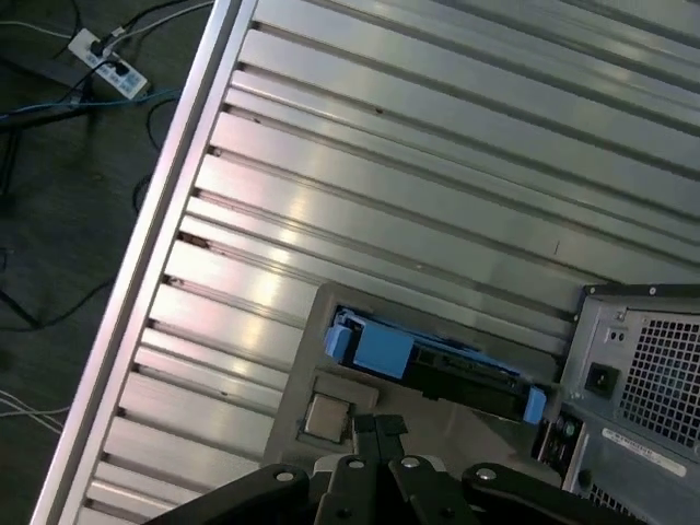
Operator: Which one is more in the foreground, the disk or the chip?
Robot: disk
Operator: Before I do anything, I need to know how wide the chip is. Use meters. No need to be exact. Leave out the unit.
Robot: 0.03
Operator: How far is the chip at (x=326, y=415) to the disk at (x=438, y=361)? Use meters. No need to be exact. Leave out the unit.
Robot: 0.16
